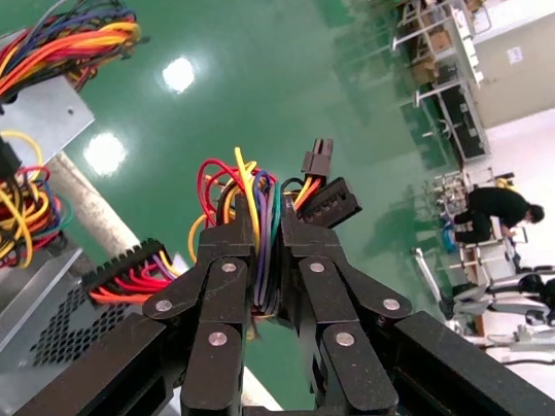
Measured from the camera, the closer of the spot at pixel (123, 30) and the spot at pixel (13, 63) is the spot at pixel (13, 63).
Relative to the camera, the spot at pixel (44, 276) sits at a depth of 35.7 cm.
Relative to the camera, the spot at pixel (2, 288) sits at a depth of 33.9 cm.
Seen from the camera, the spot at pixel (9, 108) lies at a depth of 21.4 cm.
